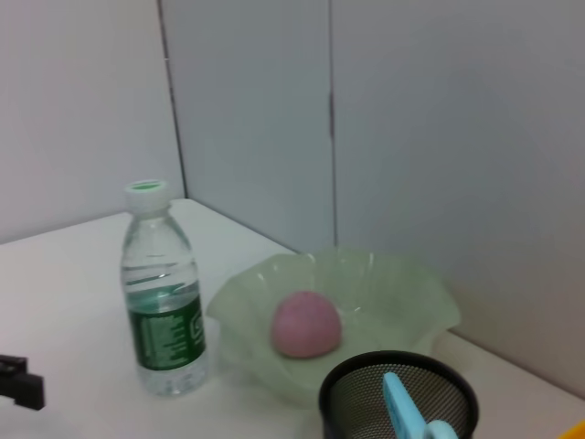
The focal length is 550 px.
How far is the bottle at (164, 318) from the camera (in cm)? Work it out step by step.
Actual size ≈ 17.9 cm
Opposite edges: (147, 180), (174, 394)
Apparent size = √((174 − 147)² + (394 − 180)²) = 216 px
Depth = focal length × actual size / apparent size = 550 × 17.9 / 216 = 45.6 cm
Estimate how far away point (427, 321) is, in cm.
48.5
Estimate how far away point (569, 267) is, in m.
0.417
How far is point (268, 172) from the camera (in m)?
0.723
